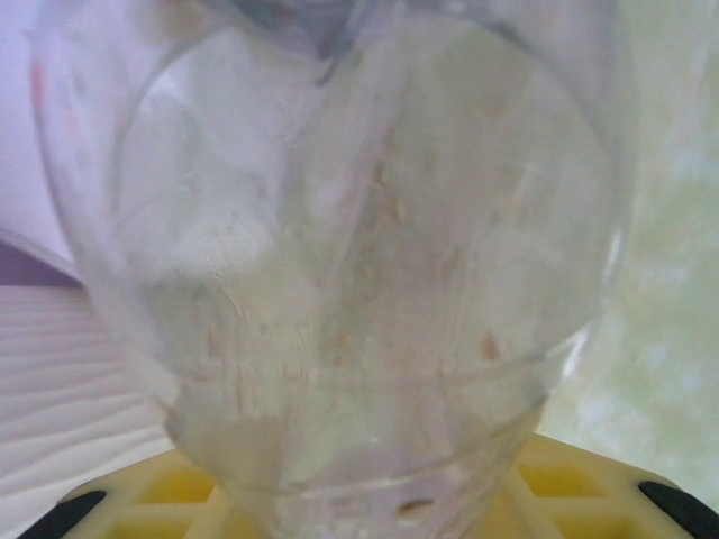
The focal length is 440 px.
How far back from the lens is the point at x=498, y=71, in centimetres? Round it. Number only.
21
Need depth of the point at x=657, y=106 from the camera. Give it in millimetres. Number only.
180
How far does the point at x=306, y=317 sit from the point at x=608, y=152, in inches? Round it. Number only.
6
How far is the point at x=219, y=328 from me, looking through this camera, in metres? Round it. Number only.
0.21
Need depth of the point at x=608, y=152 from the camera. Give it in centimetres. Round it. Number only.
19
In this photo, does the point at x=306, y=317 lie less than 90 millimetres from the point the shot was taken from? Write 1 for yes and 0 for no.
0
